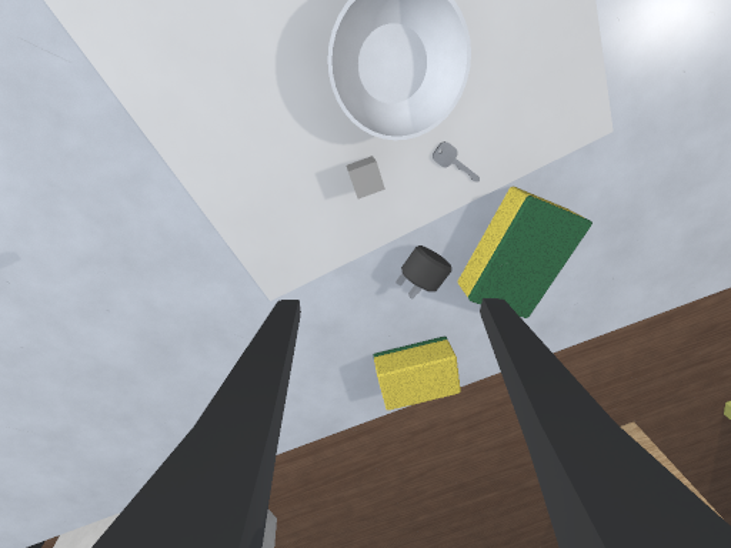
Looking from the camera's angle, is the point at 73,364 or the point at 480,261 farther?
the point at 73,364

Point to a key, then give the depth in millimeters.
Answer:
(451,159), 341 millimeters

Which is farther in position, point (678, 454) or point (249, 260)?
point (678, 454)

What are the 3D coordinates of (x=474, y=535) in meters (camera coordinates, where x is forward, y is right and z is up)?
(1.923, 0.561, -1.345)

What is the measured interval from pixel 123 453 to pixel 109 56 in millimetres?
446

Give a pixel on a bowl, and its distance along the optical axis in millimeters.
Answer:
[399, 64], 300 millimeters

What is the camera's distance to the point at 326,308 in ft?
1.330

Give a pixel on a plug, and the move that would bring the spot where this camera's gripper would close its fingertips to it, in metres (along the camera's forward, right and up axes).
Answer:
(424, 270), offset (0.230, 0.048, 0.014)

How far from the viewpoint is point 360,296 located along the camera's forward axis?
40.3cm

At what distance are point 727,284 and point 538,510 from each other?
189.3 centimetres

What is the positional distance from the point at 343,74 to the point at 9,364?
0.446m

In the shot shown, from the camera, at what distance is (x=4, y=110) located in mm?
288

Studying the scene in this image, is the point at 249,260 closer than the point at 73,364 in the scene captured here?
Yes

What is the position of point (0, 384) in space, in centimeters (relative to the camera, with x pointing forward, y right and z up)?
(40.2, -39.1, -11.9)

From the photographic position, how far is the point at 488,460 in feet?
5.377

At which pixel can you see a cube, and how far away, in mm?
(366,177), 318 mm

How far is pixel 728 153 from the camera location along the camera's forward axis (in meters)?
0.375

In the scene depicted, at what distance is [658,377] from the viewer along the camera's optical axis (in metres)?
1.514

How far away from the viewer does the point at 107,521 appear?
1237 millimetres

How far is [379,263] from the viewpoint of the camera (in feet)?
1.270

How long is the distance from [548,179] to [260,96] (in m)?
0.276

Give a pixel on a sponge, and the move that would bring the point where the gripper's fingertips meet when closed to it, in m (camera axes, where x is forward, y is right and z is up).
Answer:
[523, 251], offset (0.228, 0.141, 0.032)
